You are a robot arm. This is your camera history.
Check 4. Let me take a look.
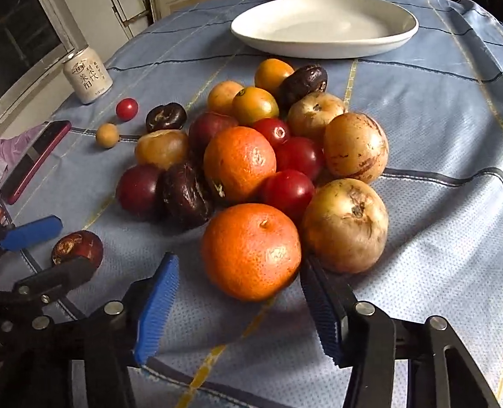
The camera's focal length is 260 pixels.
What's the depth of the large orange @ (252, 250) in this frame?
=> 10.7 cm
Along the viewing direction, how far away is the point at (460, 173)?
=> 14.4 cm
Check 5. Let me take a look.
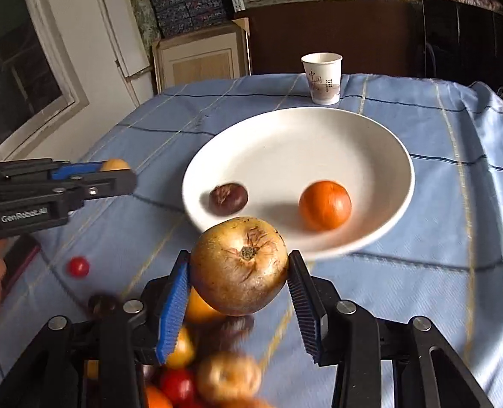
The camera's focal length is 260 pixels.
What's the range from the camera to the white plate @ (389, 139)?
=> 28.1 cm
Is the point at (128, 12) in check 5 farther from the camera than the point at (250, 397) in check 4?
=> yes
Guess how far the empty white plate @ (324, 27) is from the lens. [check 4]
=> 30.8 cm
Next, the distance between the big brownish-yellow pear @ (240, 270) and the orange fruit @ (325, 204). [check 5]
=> 13.2 cm
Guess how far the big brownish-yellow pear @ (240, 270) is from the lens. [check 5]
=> 10.6 cm
